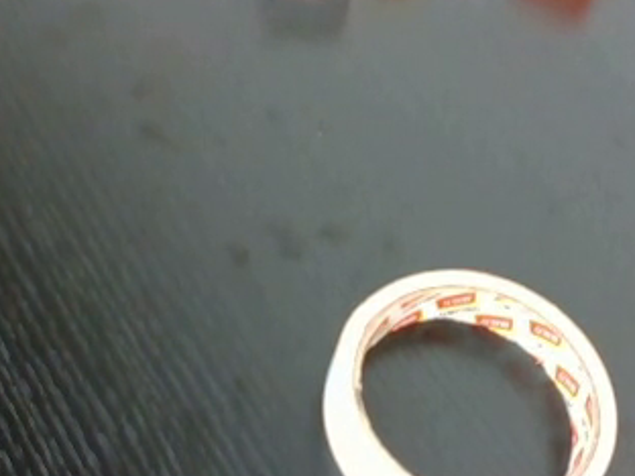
The spot at pixel x=241, y=472 is how far from the camera (inches)? Roughly is fine. Number only.

13

From the camera's viewpoint, is the spot at pixel x=361, y=72 closer in than the spot at pixel x=475, y=454? Write 1 for yes and 0 for no.

0

Which one is closer up, the spot at pixel x=552, y=35 or the spot at pixel x=78, y=265?

spot at pixel x=78, y=265

